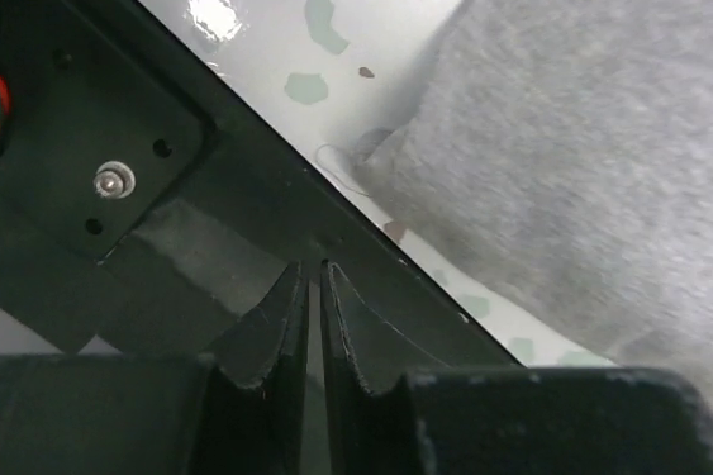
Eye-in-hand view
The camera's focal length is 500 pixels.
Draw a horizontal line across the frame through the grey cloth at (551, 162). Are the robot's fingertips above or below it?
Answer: below
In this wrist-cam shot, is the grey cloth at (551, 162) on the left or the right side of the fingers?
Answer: right
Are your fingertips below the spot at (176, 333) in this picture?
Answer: no
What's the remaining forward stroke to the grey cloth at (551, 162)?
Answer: 4.1cm
